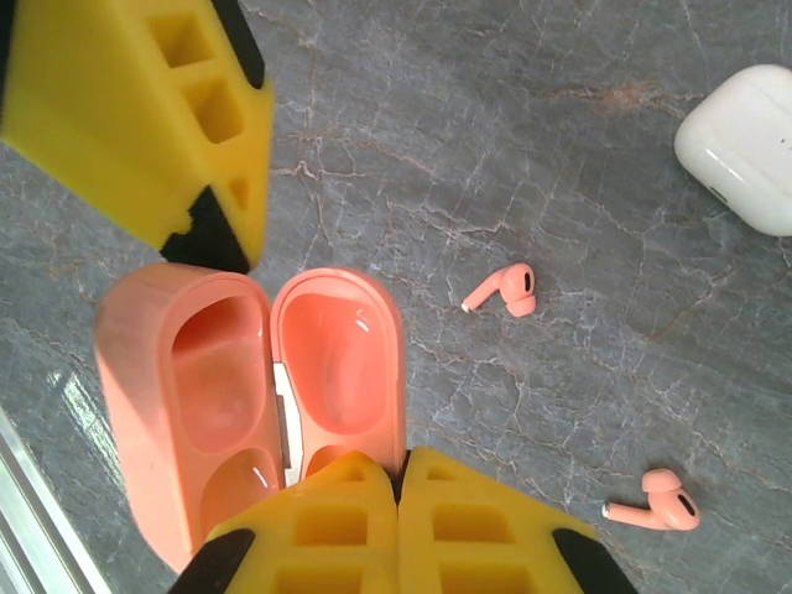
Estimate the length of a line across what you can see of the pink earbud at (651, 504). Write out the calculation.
True size ≈ 2.2 cm
Edge pixels: (650, 527), (653, 470)
Size in pixels = sqrt((653 - 650)^2 + (527 - 470)^2) = 57 px
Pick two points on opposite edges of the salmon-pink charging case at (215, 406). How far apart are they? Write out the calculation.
True size ≈ 5.0 cm
Edge pixels: (112, 430), (404, 365)
Size in pixels = sqrt((404 - 112)^2 + (430 - 365)^2) = 299 px
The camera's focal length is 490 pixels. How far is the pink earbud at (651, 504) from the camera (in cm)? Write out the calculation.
Depth = focal length * true size / size in pixels = 490 * 2.2 / 57 = 18.9 cm
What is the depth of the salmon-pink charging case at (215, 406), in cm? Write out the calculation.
Depth = focal length * true size / size in pixels = 490 * 5.0 / 299 = 8.2 cm
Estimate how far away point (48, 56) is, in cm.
7.5
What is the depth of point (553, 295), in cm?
20.5
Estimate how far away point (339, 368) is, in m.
0.08
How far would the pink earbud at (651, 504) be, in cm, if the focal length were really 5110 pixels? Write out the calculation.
Depth = focal length * true size / size in pixels = 5110 * 2.2 / 57 = 197.2 cm
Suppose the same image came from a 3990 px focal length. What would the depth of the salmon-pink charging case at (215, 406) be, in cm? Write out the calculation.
Depth = focal length * true size / size in pixels = 3990 * 5.0 / 299 = 66.7 cm
